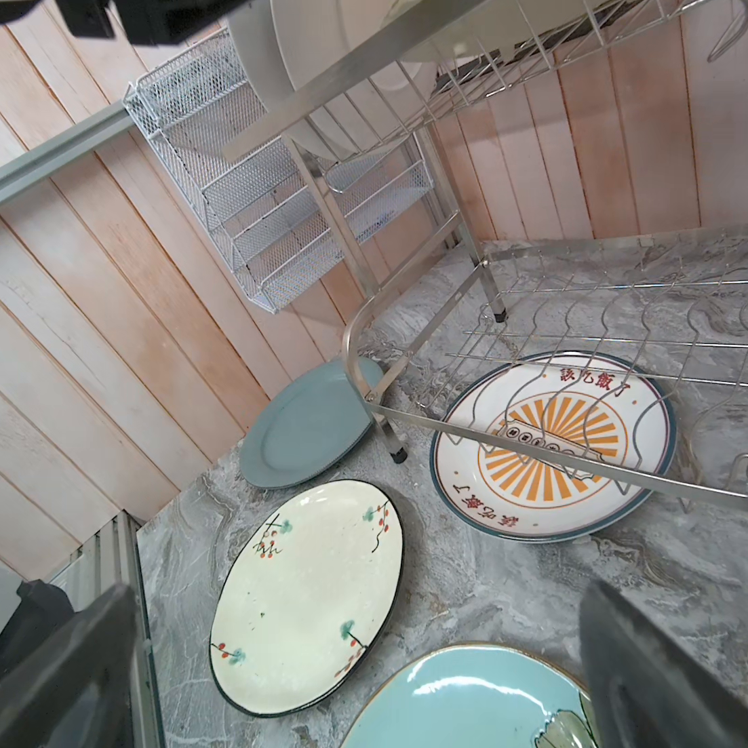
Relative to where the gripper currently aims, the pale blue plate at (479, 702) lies seven centimetres right and twenty-two centimetres down.
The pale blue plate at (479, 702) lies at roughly twenty-eight centimetres from the camera.
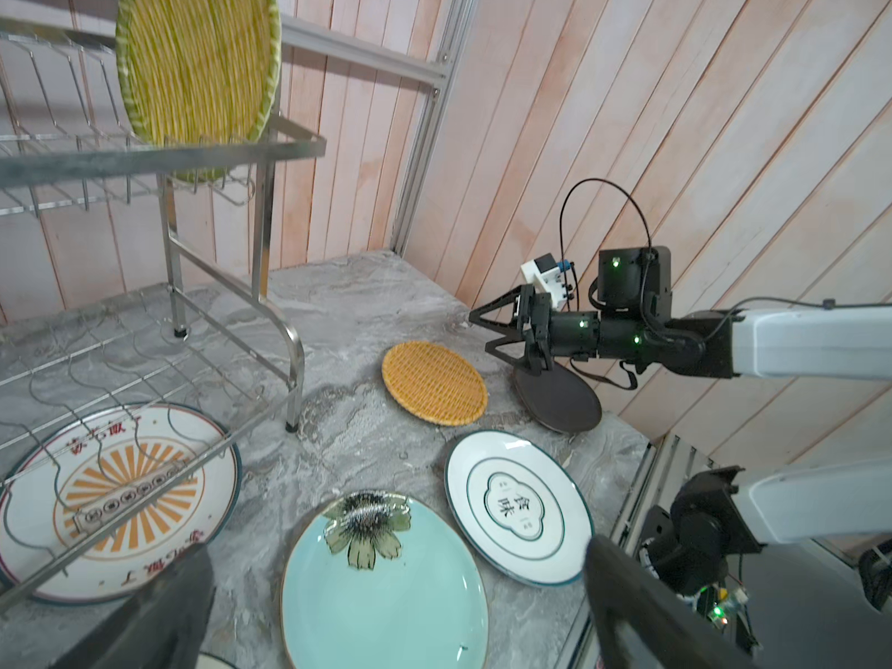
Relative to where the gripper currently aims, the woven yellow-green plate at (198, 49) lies sixteen centimetres left and fifteen centimetres up.
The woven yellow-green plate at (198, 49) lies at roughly thirty centimetres from the camera.
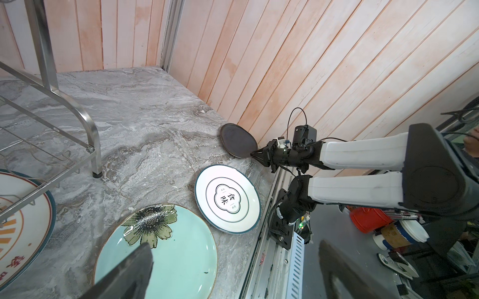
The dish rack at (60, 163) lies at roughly thirty-three centimetres from the camera.
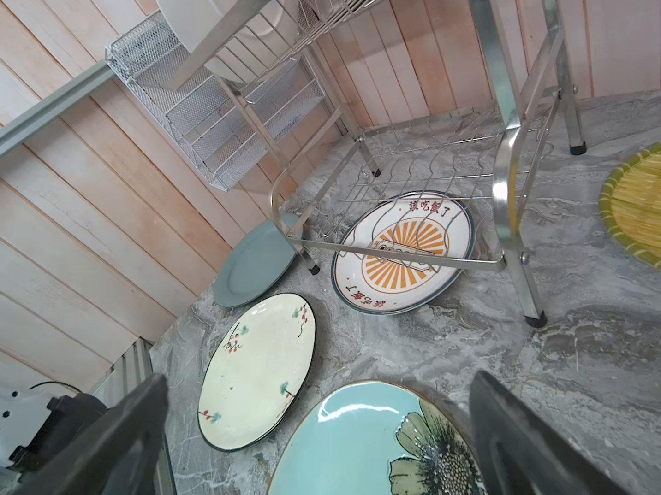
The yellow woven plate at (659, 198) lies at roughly twenty-nine centimetres from the camera.
